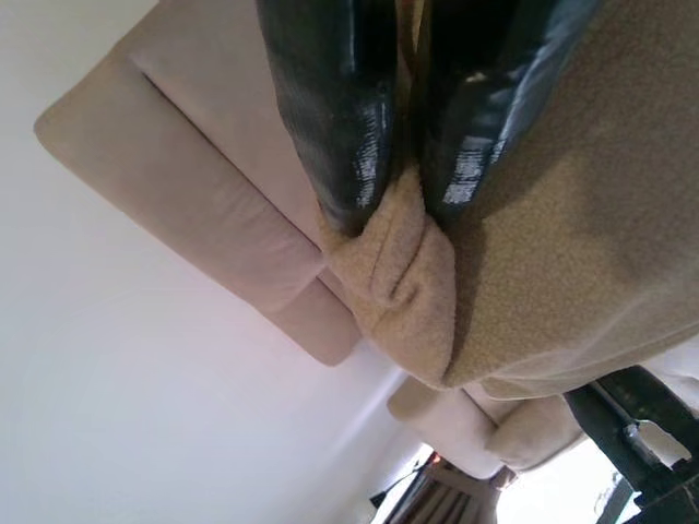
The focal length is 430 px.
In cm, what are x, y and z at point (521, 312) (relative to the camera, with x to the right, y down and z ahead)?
(3.7, 0.9, 9.7)

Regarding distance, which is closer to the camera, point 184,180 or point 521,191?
point 521,191

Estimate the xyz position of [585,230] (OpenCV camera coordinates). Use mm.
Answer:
(49, -9, 91)

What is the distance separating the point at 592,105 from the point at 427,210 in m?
0.037

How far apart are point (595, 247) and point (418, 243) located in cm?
4.1

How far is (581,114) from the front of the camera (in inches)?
3.33

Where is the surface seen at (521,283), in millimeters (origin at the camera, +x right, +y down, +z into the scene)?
(37, 2, 96)

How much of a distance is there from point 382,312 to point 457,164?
3.6 centimetres

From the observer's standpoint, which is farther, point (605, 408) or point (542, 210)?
point (605, 408)

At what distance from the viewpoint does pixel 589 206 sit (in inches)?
3.56

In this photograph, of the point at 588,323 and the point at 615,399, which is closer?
the point at 588,323

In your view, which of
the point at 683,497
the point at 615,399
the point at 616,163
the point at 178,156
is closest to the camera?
the point at 616,163

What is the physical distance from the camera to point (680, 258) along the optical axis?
86 mm

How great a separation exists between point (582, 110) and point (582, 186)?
1.5 centimetres

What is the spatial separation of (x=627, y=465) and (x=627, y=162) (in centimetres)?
13.6

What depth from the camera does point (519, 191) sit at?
9.2 cm

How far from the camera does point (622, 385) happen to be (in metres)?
0.185

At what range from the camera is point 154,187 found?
826 millimetres

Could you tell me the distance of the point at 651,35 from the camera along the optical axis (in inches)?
3.03

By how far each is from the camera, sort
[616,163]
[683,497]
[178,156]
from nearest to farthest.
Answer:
[616,163]
[683,497]
[178,156]

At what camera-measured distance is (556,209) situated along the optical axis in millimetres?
92

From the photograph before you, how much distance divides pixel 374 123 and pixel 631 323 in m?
0.092

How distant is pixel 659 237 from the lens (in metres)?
0.085
